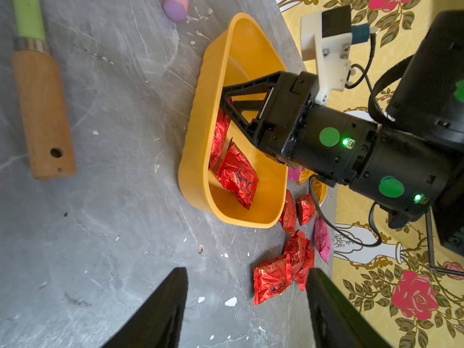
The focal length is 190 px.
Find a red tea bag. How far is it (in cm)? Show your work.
Position in the image: (272, 273)
Edges: (262, 263), (278, 294)
Span in pixels = √((278 - 262)² + (294 - 263)²) = 35 px
True span ≈ 6.0 cm
Distance = focal length × true span / span in pixels = 190 × 6.0 / 35 = 32.6 cm
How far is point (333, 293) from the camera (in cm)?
7.5
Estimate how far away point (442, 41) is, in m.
0.114
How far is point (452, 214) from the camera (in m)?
0.132
